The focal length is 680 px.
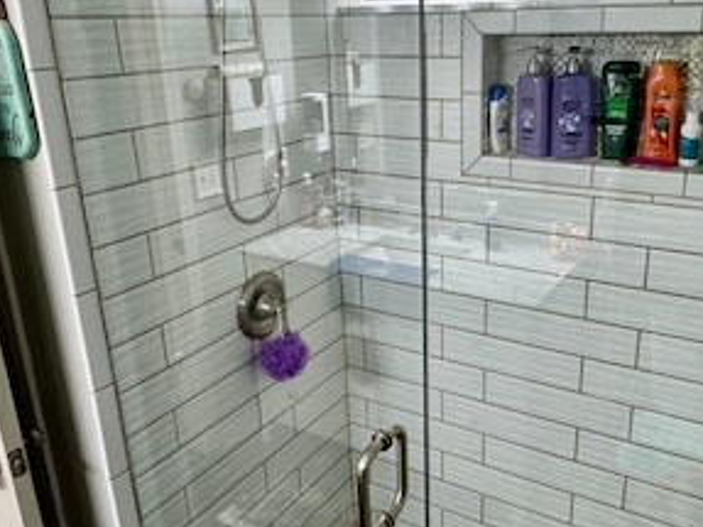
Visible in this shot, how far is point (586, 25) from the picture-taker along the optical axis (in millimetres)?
1466

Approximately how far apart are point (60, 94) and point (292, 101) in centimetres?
67

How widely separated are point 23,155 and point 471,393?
4.18 ft

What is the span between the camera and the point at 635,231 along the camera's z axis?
153cm

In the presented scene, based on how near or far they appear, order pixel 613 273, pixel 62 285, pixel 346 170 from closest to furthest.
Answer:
1. pixel 62 285
2. pixel 613 273
3. pixel 346 170

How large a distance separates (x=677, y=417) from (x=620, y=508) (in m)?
0.32

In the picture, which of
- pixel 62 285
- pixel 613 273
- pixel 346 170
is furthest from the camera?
pixel 346 170

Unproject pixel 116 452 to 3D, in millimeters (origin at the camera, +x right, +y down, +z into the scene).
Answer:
(-461, 377, 1420)

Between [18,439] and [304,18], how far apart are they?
3.78 feet

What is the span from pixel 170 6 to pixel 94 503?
104cm

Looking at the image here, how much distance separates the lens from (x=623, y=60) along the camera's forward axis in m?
1.52

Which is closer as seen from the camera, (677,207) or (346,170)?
(677,207)

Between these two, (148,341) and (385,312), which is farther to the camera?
(385,312)

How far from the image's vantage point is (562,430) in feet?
5.89

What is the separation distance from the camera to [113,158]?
1.35m

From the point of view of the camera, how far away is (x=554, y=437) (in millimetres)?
1813

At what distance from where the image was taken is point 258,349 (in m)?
1.80

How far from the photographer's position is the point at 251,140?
1.69m

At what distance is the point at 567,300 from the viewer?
169cm

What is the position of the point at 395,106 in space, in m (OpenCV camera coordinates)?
(0.13, -0.42, 1.80)

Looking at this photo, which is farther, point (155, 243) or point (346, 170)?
point (346, 170)

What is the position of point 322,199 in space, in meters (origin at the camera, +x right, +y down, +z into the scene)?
(-0.07, -0.18, 1.90)

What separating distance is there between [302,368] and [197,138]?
0.70 meters
